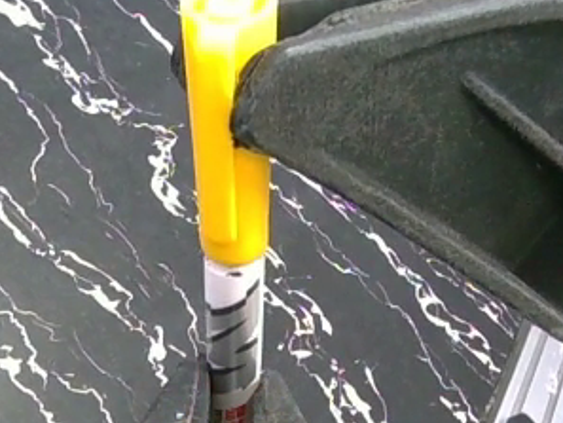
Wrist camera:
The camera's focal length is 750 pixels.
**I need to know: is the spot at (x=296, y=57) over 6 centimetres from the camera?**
Yes

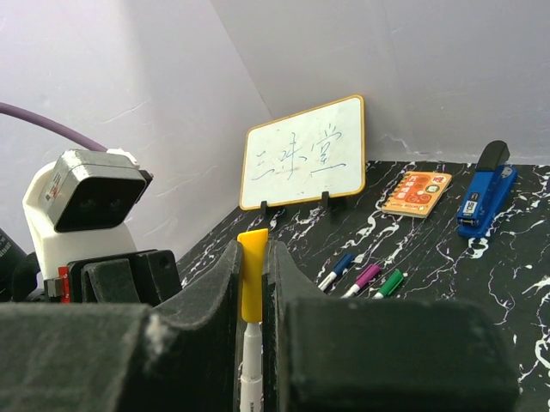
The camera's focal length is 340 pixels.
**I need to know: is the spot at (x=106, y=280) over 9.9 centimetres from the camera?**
Yes

